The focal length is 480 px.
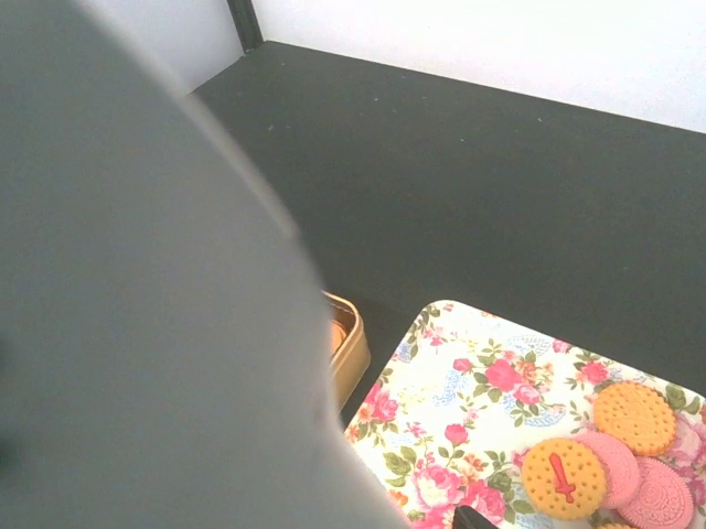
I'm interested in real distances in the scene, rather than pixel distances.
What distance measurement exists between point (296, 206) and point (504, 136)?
24.7 cm

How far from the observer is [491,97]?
0.590m

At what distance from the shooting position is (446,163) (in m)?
0.518

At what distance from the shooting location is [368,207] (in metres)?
0.494

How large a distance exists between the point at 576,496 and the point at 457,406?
92 mm

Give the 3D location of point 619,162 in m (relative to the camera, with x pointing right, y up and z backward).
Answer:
(0.271, 0.104, -0.479)

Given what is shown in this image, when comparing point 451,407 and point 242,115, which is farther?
point 242,115

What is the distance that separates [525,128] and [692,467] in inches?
14.72

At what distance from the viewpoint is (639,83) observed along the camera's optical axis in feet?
1.664

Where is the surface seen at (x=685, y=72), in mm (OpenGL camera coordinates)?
(336, 194, -473)

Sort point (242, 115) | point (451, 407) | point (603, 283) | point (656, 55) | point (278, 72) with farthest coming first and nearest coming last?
point (278, 72)
point (242, 115)
point (656, 55)
point (603, 283)
point (451, 407)

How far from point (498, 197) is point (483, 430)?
0.238 m

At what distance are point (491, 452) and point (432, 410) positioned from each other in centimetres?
4.8

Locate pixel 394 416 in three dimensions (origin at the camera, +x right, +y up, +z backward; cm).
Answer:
(3.0, -10.9, -34.3)

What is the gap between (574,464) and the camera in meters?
0.287

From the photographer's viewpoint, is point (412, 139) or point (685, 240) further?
point (412, 139)

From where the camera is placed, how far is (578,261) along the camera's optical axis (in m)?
0.407

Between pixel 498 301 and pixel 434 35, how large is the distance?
40.4 cm

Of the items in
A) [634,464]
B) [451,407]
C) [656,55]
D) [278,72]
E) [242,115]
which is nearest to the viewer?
[634,464]

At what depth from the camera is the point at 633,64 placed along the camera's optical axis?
0.498 metres

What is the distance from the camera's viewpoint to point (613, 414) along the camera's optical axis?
307 millimetres

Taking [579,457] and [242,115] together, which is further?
[242,115]

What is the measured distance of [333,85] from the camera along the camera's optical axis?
0.670m
